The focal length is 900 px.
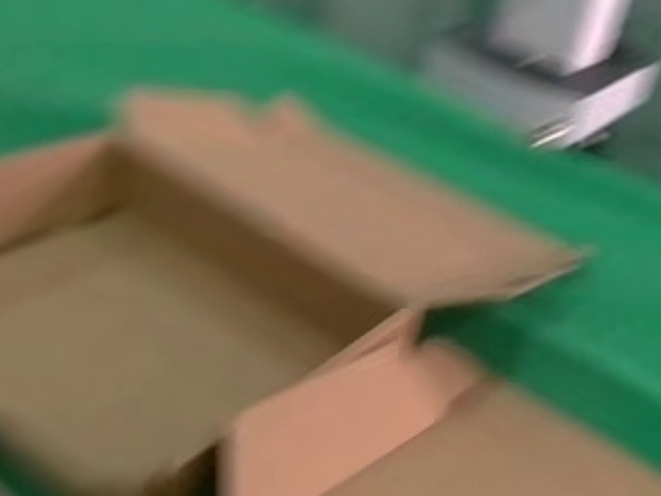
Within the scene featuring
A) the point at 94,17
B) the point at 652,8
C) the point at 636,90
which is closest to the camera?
the point at 94,17

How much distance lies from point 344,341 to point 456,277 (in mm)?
89

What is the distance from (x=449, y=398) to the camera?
1.643 feet

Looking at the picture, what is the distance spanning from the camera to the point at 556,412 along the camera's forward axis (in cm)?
51.4

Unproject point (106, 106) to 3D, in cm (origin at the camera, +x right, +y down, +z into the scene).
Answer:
(-17.7, -11.4, 73.9)

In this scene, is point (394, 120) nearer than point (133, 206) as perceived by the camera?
No

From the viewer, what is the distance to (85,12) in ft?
2.96

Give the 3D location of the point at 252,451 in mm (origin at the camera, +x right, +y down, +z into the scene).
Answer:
(-31, 83, 376)

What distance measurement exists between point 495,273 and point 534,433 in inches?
5.16

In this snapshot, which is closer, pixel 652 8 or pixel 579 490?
pixel 579 490

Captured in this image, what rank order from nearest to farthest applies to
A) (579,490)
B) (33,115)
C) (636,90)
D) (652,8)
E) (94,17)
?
(579,490) < (33,115) < (94,17) < (636,90) < (652,8)

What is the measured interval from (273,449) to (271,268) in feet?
0.58

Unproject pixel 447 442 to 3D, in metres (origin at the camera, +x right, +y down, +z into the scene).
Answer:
(0.062, 0.101, 0.469)

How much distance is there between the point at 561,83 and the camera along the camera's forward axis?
2.44 metres

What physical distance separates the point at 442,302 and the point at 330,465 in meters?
0.13

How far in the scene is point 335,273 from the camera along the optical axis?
0.52m

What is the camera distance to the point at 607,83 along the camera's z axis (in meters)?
2.52

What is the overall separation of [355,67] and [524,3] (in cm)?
180.3

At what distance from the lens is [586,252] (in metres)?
0.66

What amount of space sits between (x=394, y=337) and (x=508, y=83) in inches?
79.64

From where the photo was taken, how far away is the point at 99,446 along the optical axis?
1.448ft

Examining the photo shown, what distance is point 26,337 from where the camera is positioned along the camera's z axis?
496 mm

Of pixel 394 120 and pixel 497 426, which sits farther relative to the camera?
pixel 394 120
